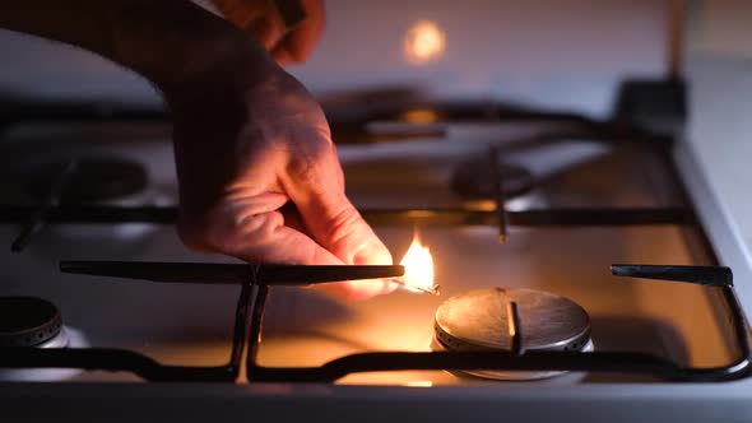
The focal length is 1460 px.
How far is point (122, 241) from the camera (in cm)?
82.6
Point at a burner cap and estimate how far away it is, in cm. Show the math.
Position in the image: (493, 325)
Edges: (435, 322), (589, 328)
Size in the image = sqrt((589 - 435)**2 + (328 - 322)**2) = 154 px
Physical size ~ 7.3 cm
Distance from the camera = focal length * physical size / size in the image = 1460 * 7.3 / 154 = 69.2 cm
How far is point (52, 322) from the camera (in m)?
0.695
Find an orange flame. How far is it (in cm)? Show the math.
Position in the image: (418, 265)
Edges: (416, 232), (417, 291)
Size in the image = sqrt((417 - 416)**2 + (291 - 232)**2) = 59 px
Physical size ~ 2.9 cm
Distance from the camera = focal length * physical size / size in the image = 1460 * 2.9 / 59 = 71.8 cm
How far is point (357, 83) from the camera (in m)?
0.959
